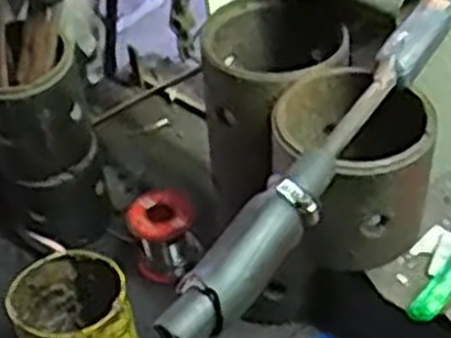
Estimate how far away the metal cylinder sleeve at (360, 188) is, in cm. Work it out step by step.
Edges: (353, 66), (353, 271)
Real size ≈ 11.6 cm
Size in pixels = 271 − 66 = 205 px
Focal length ≈ 880 px
Distance from the camera = focal length × real size / size in pixels = 880 × 11.6 / 205 = 49.8 cm
